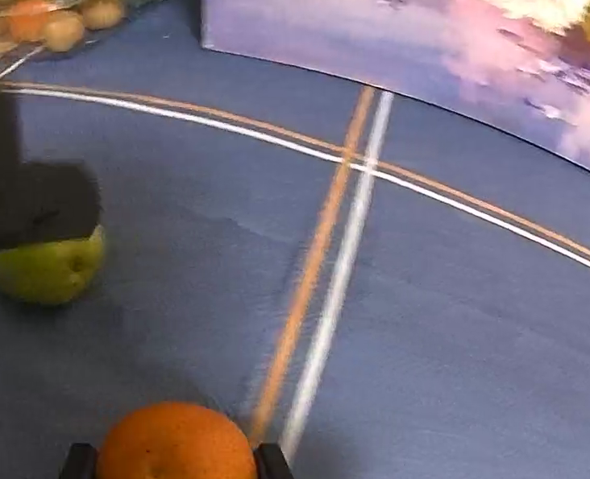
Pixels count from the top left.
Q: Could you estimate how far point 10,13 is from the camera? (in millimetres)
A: That's 236 millimetres.
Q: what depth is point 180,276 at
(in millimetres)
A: 157 millimetres, roughly.
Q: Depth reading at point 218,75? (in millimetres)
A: Depth: 236 millimetres.
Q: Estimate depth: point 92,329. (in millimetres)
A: Its depth is about 141 millimetres.
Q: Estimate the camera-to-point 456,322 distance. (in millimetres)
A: Depth: 160 millimetres.
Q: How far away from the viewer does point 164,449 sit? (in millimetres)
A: Close to 92 millimetres.
